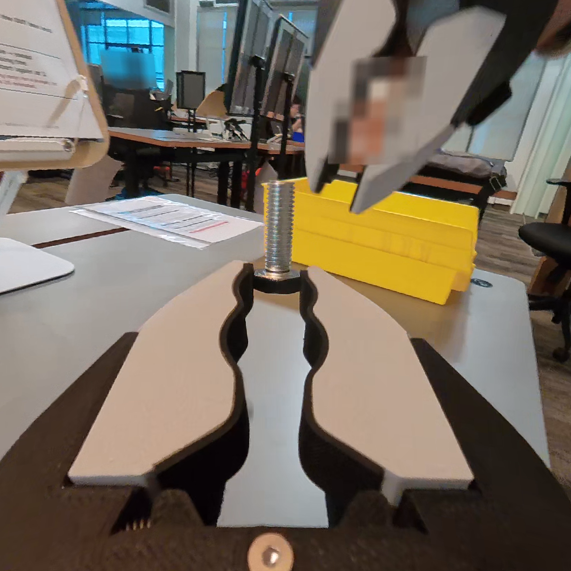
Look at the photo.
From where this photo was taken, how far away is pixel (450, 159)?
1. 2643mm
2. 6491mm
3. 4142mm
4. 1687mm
4
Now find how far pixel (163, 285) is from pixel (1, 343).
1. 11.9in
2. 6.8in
2
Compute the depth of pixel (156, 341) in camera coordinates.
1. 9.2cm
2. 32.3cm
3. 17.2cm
1
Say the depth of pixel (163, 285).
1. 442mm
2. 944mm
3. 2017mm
1
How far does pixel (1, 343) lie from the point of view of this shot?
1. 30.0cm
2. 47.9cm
1
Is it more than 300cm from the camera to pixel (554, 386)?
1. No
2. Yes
1
